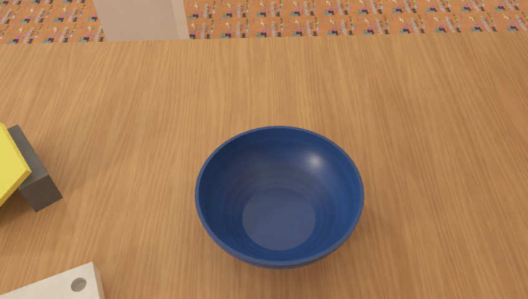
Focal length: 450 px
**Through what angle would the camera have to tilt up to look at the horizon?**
About 50 deg

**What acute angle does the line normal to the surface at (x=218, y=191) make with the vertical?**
About 51 deg

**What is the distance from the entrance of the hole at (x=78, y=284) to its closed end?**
About 1.0 cm

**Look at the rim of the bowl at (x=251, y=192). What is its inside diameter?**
About 16.0 cm

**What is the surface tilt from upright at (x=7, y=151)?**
About 62 deg

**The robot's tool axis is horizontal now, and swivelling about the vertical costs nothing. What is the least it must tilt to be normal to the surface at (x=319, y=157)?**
About 30 deg

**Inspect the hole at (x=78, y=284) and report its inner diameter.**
About 1.4 cm

